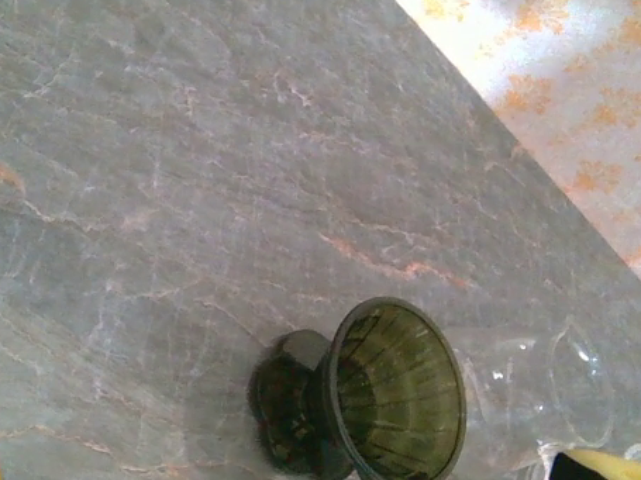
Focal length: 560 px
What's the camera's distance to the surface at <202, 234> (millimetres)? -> The surface at <202, 234> sits 349 millimetres from the camera.
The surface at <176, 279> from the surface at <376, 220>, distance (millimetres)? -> The surface at <376, 220> lies at a distance from the surface at <176, 279> of about 195 millimetres.
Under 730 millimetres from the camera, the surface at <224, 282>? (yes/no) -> Yes.
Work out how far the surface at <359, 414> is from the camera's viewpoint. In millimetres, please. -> The depth of the surface at <359, 414> is 351 millimetres.
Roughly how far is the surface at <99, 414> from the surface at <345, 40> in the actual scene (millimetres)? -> The distance separating the surface at <99, 414> and the surface at <345, 40> is roughly 393 millimetres.
